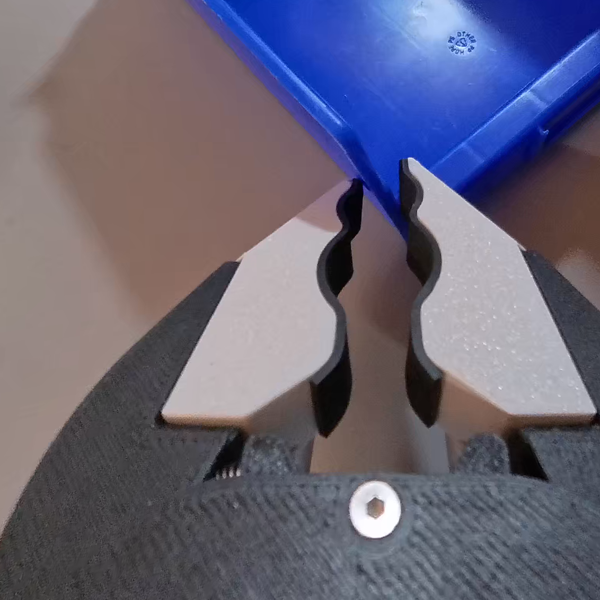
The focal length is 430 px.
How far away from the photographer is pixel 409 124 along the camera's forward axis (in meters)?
0.193

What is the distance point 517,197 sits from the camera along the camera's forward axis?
17.5 centimetres

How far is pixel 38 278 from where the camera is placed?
234 mm

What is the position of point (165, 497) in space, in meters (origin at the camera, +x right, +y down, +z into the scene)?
(-0.016, 0.024, 0.065)

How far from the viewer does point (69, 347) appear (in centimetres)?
22.3

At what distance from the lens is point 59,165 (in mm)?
245

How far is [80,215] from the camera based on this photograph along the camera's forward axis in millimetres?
235

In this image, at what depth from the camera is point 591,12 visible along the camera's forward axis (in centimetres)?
17.3

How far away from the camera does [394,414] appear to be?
7.02 inches

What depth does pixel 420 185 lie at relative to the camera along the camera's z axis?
0.365 feet
